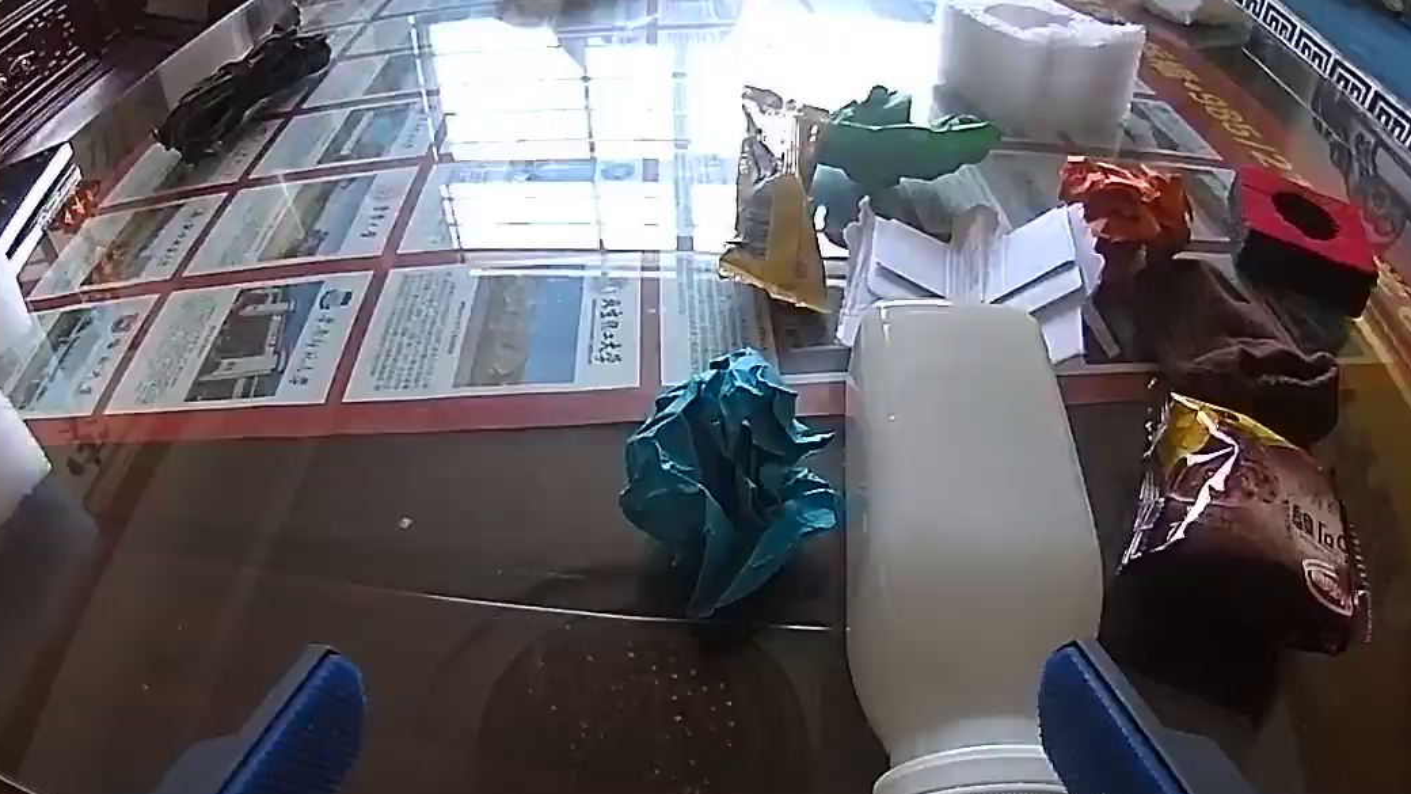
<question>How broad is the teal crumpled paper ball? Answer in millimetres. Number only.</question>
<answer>47</answer>
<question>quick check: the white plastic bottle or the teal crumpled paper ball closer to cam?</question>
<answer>white plastic bottle</answer>
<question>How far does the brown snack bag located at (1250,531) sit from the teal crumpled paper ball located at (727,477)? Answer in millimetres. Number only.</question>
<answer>130</answer>
